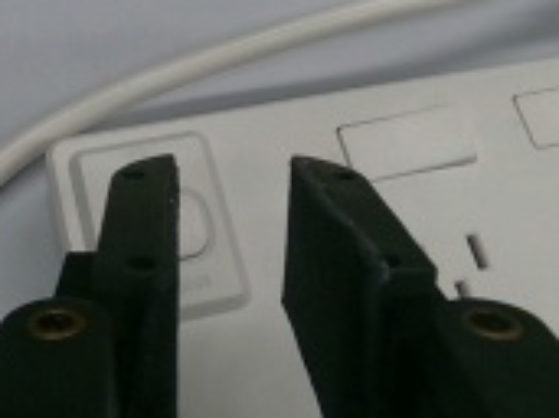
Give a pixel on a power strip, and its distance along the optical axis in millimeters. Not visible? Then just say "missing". x=537, y=246, 158 millimetres
